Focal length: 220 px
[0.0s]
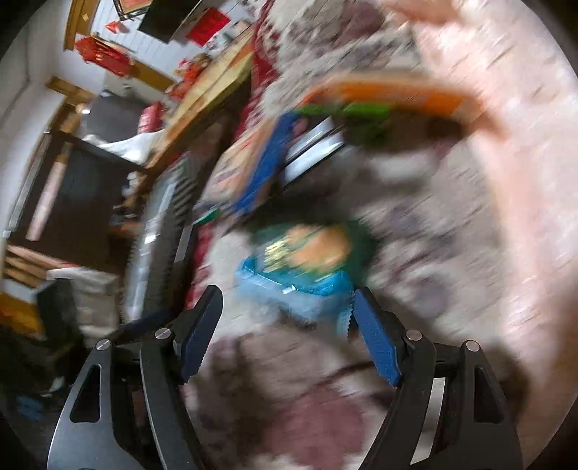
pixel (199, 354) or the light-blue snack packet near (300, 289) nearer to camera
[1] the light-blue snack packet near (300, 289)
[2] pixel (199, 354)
[2] pixel (199, 354)
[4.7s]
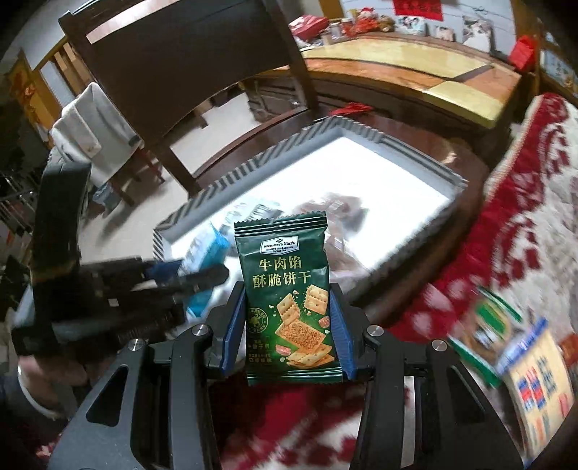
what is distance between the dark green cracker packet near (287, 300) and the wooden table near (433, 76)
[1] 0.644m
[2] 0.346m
[1] 0.644m
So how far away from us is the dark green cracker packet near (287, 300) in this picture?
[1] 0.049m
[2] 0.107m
[2] 0.107m
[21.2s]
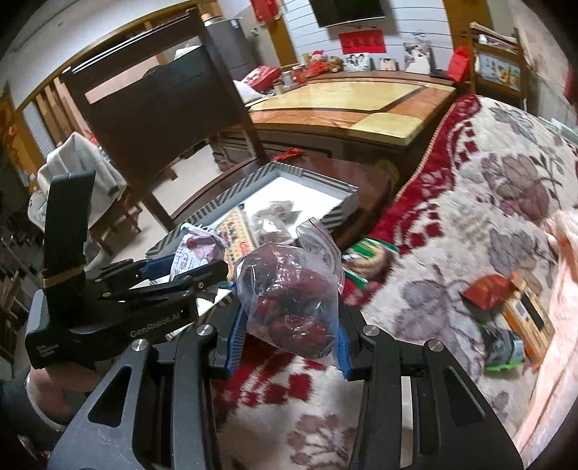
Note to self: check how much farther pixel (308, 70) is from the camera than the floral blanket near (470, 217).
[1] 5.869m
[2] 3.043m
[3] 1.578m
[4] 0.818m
[3] 1.578m
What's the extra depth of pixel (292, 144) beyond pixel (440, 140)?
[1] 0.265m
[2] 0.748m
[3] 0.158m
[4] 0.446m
[4] 0.446m
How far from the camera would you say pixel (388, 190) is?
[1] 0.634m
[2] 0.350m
[2] 0.350m
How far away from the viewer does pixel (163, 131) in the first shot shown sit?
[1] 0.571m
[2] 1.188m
[2] 1.188m
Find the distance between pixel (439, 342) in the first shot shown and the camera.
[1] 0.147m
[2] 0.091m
[2] 0.091m
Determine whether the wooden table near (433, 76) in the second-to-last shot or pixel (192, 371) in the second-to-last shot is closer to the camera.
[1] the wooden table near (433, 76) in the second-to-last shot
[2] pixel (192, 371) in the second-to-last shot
[2] pixel (192, 371) in the second-to-last shot
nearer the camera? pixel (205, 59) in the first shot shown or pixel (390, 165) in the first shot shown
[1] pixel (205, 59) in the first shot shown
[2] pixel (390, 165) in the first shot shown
[2] pixel (390, 165) in the first shot shown
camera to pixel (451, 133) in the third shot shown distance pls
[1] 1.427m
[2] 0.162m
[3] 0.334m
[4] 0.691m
[3] 0.334m
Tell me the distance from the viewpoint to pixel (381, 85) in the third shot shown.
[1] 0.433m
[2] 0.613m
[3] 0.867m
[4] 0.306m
[3] 0.867m
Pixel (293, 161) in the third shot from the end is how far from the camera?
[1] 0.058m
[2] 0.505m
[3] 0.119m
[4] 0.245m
[3] 0.119m
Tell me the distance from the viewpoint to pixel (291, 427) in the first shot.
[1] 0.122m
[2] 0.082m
[1] 0.122m
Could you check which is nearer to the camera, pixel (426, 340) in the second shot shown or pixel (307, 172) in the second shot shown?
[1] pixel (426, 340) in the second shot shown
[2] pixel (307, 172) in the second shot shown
[1] pixel (426, 340) in the second shot shown
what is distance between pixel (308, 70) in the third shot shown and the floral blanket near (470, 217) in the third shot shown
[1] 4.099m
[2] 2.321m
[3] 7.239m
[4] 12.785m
[2] 2.321m
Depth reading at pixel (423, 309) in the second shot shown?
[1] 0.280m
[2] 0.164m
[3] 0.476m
[2] 0.164m
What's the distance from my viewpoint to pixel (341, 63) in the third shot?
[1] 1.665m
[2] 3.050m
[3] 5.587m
[1] 1.665m
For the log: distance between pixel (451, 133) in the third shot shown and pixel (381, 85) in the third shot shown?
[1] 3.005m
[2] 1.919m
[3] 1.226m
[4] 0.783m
[4] 0.783m
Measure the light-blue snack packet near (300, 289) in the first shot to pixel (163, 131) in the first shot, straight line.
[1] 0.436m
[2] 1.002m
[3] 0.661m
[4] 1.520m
[4] 1.520m
